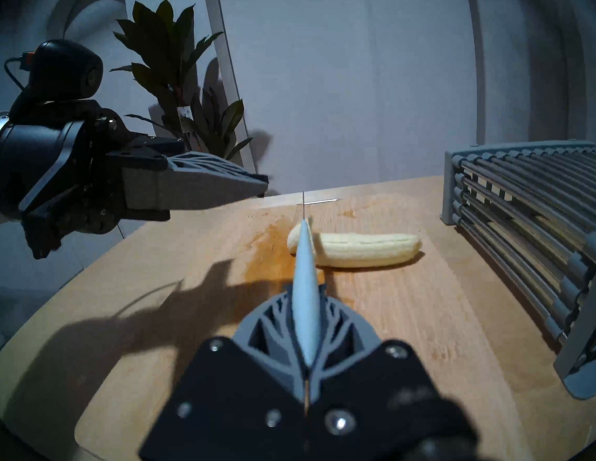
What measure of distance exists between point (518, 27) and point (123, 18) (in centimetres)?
242.7

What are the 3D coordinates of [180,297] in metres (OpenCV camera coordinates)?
(-0.111, 0.064, 0.236)

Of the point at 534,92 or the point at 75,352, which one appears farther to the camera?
the point at 534,92

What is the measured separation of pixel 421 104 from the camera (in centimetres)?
119.9

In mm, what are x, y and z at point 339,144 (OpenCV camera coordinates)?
(253, -526, 1522)

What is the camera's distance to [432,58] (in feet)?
3.583

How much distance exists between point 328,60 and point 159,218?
5.000 feet

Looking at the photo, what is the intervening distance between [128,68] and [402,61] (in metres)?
1.348

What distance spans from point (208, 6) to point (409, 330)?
1638 mm

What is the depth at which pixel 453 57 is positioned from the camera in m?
1.073

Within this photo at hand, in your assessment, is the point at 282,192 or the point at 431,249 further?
the point at 282,192

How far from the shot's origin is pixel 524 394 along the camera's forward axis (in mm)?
113

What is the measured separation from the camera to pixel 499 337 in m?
0.152

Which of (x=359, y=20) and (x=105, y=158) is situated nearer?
(x=105, y=158)

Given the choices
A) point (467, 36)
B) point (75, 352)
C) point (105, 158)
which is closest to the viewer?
point (105, 158)

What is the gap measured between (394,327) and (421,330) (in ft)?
0.055

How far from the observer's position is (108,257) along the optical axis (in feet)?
1.307

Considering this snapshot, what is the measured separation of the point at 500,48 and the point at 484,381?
1867mm

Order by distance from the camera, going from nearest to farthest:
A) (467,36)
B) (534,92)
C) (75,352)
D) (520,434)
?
(520,434) < (75,352) < (467,36) < (534,92)

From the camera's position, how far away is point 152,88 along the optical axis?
108.2 centimetres

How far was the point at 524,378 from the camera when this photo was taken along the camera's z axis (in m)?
0.121

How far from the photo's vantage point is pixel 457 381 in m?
0.120

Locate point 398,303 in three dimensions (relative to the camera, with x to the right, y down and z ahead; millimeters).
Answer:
(73, 53, 180)
